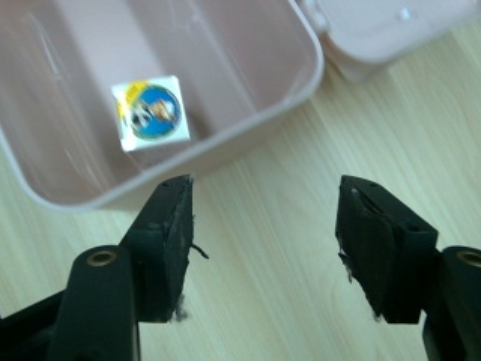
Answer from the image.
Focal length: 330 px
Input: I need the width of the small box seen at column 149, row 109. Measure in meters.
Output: 0.048 m.
